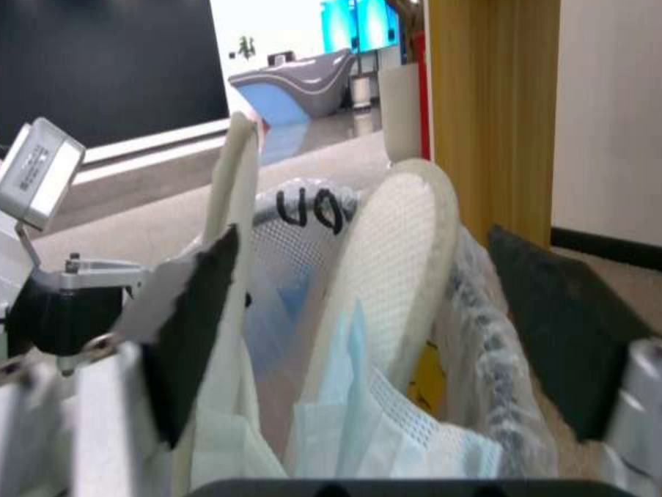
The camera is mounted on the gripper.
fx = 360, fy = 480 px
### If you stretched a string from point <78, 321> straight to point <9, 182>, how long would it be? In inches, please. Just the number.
2.4

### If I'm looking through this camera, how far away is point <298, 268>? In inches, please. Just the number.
10.6

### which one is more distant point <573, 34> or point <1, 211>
point <573, 34>

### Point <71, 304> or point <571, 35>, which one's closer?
point <71, 304>

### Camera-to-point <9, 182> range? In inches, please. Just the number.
7.2

